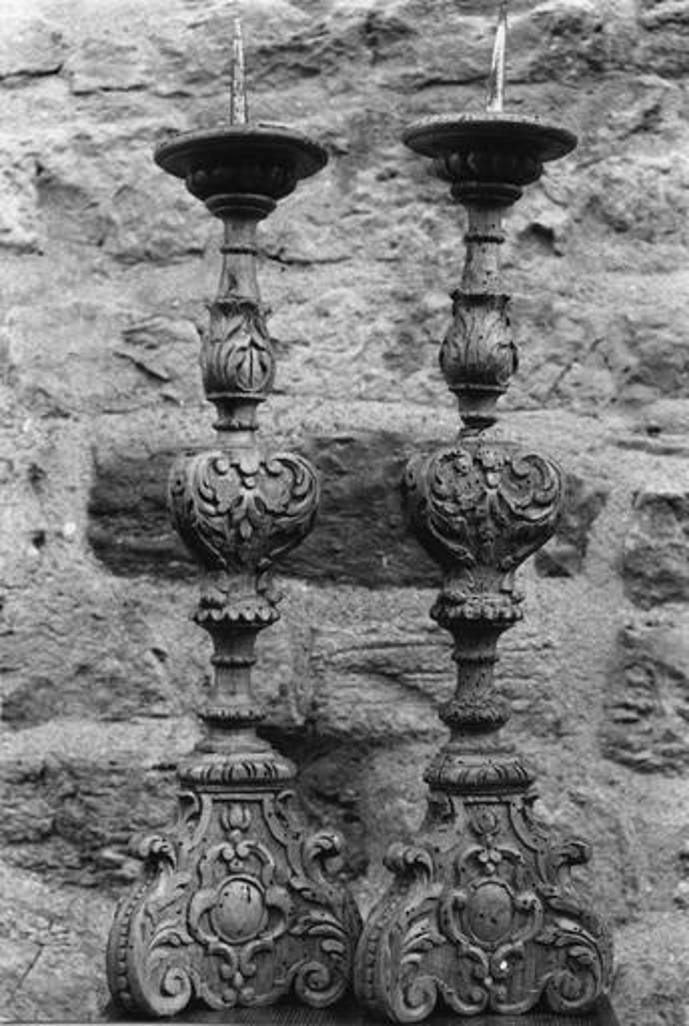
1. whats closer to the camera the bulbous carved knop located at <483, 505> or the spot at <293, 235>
the bulbous carved knop located at <483, 505>
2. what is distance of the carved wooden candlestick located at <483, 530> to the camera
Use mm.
1997 mm
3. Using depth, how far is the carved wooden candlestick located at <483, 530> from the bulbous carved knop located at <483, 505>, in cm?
1.8 cm
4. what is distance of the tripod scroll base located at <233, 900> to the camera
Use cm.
197.6 cm
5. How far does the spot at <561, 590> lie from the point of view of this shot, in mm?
2303 mm
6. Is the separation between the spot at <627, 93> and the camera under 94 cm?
no
